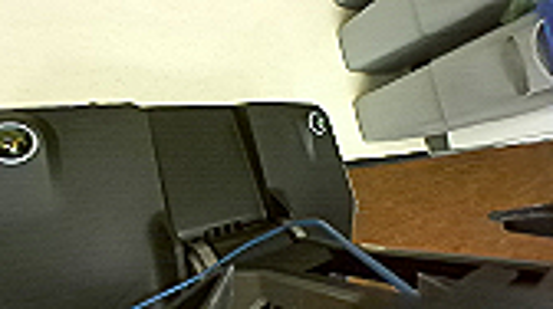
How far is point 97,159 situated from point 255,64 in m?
0.620

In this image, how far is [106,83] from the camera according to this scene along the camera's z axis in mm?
716

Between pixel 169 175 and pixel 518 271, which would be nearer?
pixel 518 271

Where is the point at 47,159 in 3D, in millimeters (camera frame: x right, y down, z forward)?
(-313, 7, 409)

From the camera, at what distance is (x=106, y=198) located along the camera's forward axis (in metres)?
0.433

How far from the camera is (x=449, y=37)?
3.054 feet

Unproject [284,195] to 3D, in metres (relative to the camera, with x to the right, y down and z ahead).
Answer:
(0.016, 0.080, 0.583)

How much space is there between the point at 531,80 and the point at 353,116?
51.9cm

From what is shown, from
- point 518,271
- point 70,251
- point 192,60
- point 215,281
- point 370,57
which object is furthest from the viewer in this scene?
point 370,57

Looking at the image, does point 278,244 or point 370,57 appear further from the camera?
point 370,57

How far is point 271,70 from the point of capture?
3.188 feet

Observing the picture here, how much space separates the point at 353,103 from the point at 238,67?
0.465m

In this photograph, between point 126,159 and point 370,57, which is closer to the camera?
point 126,159

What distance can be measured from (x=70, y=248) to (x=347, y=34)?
1.043 meters

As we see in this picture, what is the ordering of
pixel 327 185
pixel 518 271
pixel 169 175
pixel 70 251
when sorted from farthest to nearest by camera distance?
pixel 327 185
pixel 169 175
pixel 70 251
pixel 518 271

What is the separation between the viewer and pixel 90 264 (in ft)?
1.330

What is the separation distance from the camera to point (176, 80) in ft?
2.613

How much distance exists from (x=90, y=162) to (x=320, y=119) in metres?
0.462

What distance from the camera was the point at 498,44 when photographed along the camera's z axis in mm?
789

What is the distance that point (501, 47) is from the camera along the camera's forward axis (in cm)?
78.3

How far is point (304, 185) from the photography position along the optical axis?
24.48 inches

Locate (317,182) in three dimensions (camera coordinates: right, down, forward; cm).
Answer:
(8.9, 6.0, 64.5)

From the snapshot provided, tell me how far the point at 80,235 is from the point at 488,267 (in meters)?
0.472
